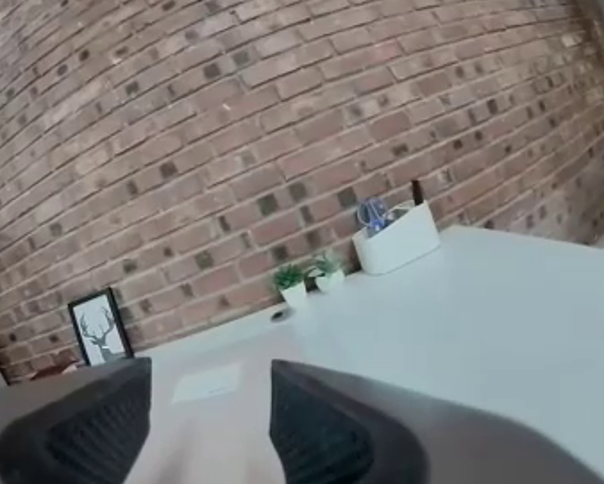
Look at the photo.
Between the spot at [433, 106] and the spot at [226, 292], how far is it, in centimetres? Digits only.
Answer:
71.4
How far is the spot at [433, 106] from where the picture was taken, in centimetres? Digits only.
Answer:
68.2
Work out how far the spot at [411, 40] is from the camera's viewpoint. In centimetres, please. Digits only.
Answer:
65.2
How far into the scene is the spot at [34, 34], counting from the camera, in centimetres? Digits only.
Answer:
41.6
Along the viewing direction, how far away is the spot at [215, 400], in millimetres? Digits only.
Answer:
275
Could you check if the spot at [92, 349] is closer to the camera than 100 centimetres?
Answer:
yes
